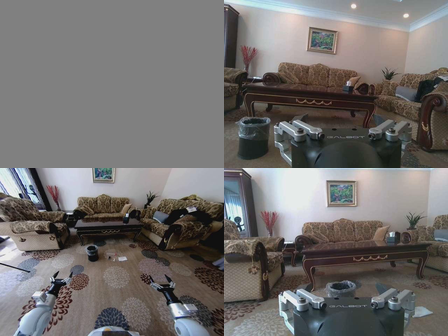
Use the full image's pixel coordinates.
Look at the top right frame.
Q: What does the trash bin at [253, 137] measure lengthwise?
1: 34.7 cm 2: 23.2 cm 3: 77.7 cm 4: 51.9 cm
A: 1
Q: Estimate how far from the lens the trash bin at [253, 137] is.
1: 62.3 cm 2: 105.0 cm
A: 2
